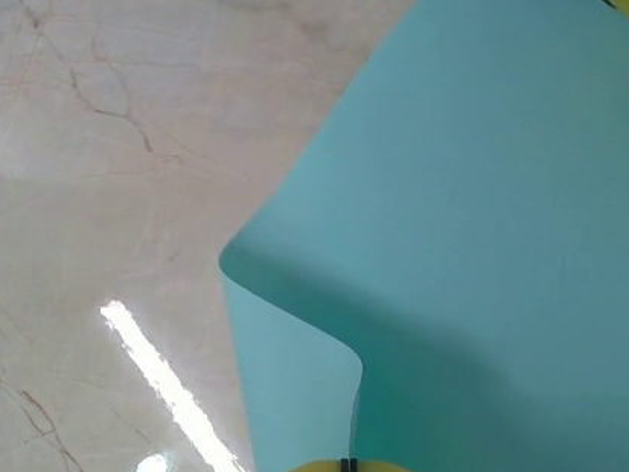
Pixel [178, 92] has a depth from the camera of 14.9 cm.
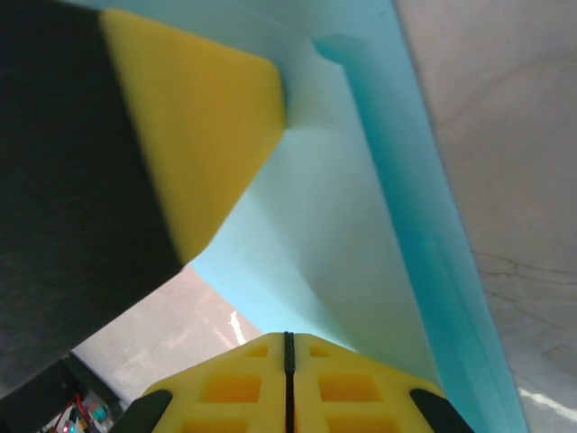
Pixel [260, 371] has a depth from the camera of 7.0 cm.
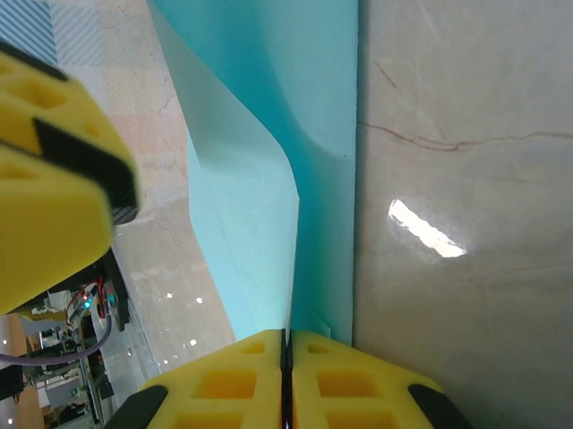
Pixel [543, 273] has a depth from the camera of 4.8 cm.
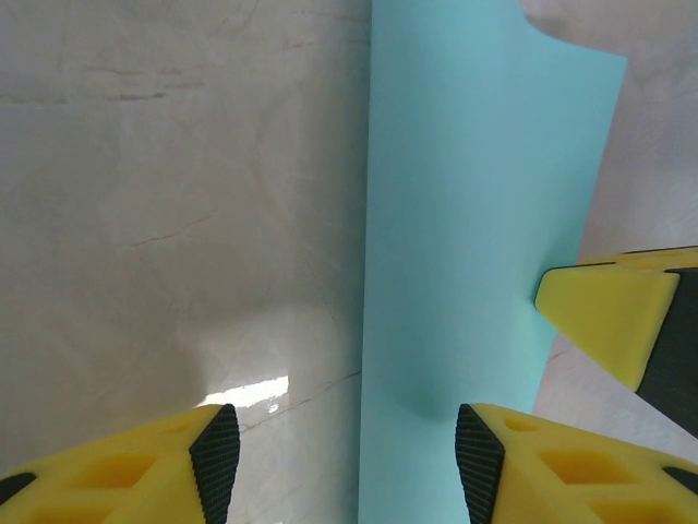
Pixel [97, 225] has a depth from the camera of 8.0 cm.
